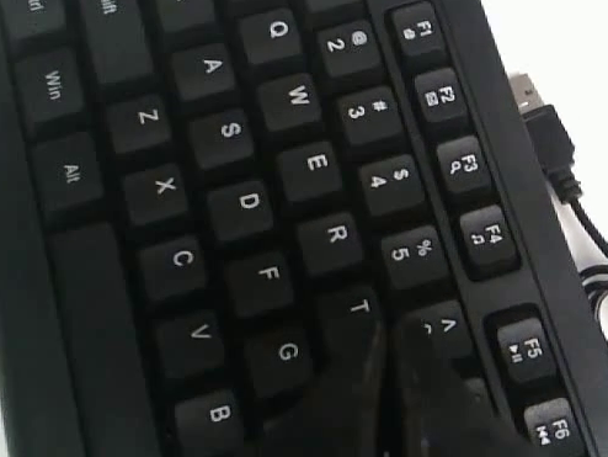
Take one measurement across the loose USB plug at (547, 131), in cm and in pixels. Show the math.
True size ≈ 4.0 cm
Opposite edges: (525, 74), (574, 199)
Apparent size = √((574 - 525)² + (199 - 74)²) = 134 px
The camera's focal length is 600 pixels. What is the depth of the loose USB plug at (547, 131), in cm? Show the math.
Distance from the camera = focal length · true size / apparent size = 600 · 4.0 / 134 = 17.9 cm
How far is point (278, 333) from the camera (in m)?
0.144
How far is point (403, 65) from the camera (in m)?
0.159
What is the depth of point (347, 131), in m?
0.154
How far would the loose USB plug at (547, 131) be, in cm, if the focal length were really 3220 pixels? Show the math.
Distance from the camera = focal length · true size / apparent size = 3220 · 4.0 / 134 = 96.1 cm
